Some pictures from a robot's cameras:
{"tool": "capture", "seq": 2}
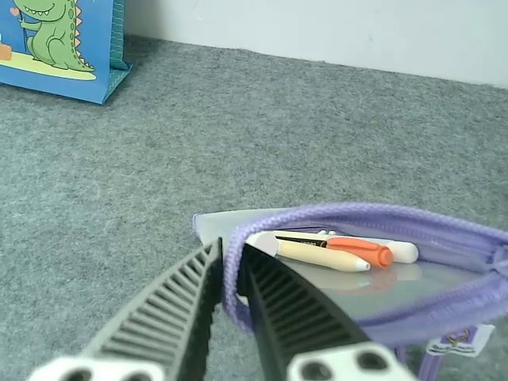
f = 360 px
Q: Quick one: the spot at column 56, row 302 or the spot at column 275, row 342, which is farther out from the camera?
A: spot at column 56, row 302
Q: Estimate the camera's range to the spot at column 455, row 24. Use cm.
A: 42.1
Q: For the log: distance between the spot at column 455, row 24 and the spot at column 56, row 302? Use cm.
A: 50.0
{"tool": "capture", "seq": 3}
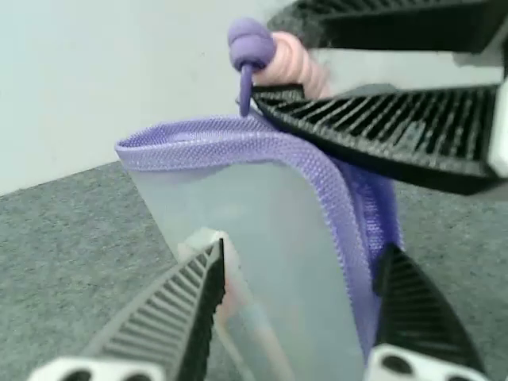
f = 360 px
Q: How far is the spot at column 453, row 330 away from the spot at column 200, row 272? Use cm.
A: 6.6
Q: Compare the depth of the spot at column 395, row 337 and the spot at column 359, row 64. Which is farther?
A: spot at column 359, row 64
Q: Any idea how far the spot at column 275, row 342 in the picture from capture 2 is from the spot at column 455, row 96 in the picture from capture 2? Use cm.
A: 46.8
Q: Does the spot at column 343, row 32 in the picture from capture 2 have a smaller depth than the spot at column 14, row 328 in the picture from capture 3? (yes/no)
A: no
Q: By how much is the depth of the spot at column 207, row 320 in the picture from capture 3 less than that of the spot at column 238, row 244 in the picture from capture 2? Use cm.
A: 3.1
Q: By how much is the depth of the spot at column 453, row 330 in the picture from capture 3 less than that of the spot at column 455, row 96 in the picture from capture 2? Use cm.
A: 36.5
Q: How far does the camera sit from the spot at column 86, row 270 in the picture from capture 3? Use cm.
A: 36.4
